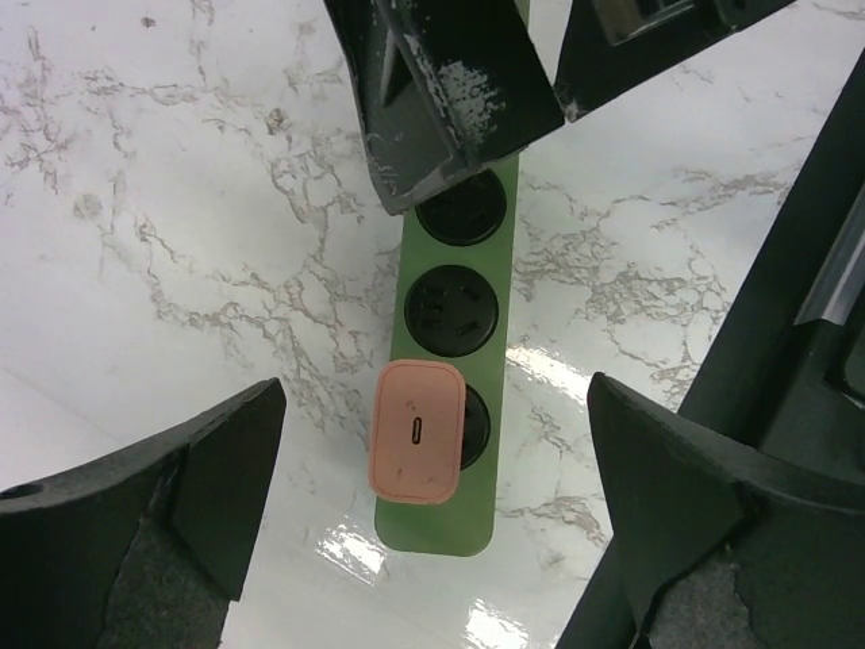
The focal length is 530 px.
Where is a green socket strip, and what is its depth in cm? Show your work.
Pixel: (454, 527)
Edge pixels: (393, 348), (504, 358)
Apparent size = sqrt((504 - 393)^2 + (358 - 348)^2) = 111 px
Physical size: about 4.4 cm
Distance = focal length * physical size / apparent size = 530 * 4.4 / 111 = 21.0 cm
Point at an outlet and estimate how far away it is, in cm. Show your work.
Pixel: (452, 304)
Edge pixels: (418, 278), (483, 342)
Apparent size = sqrt((483 - 418)^2 + (342 - 278)^2) = 91 px
Physical size: about 3.6 cm
Distance = focal length * physical size / apparent size = 530 * 3.6 / 91 = 21.0 cm
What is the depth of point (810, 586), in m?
0.061
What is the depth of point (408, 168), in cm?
12.3
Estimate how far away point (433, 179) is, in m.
0.109
